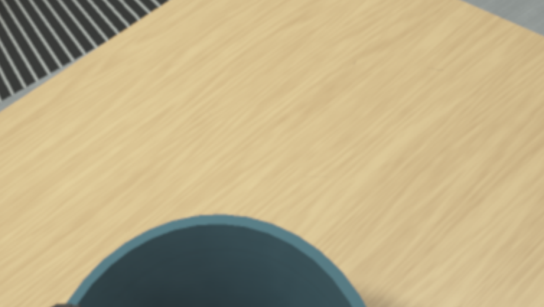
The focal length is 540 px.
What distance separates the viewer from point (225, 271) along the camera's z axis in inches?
6.57

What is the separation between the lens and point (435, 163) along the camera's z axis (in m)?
0.262

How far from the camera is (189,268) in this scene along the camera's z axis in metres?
0.164

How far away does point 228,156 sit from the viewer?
0.276 metres

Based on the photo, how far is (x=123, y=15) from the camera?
149.8 cm

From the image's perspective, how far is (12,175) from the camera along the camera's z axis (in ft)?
0.931

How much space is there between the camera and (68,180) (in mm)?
278
